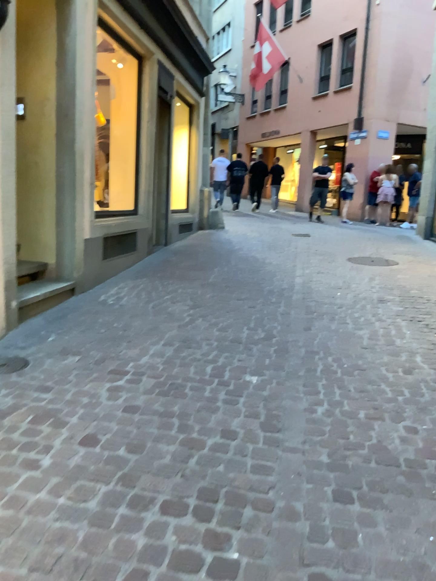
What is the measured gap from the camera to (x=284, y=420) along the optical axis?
8.09ft

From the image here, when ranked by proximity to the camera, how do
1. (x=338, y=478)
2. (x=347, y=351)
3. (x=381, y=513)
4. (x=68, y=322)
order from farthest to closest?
1. (x=68, y=322)
2. (x=347, y=351)
3. (x=338, y=478)
4. (x=381, y=513)

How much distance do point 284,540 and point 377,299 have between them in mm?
3634

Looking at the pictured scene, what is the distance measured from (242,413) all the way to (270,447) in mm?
327

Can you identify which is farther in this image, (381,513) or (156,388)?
(156,388)

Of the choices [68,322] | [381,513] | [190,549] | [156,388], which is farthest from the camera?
[68,322]

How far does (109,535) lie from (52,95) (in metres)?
3.82

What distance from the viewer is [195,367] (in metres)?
3.07

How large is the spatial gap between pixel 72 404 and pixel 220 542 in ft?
3.93

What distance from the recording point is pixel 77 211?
175 inches

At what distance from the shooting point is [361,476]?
201cm

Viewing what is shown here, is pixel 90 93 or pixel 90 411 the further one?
pixel 90 93

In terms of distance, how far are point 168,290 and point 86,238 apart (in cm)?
94

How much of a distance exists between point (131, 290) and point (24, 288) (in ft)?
3.53

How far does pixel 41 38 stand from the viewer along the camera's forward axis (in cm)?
421

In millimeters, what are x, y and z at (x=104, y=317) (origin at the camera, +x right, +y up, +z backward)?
(-915, -273, -3928)

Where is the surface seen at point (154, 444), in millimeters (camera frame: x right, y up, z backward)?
(-283, -725, -2180)

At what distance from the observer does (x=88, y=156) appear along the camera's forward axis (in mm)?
4484

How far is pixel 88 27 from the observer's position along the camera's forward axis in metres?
4.21

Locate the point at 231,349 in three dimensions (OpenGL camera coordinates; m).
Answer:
(0.10, -0.46, -3.41)

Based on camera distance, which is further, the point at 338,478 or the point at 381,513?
the point at 338,478

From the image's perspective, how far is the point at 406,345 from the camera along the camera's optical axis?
361cm

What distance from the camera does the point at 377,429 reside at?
239cm
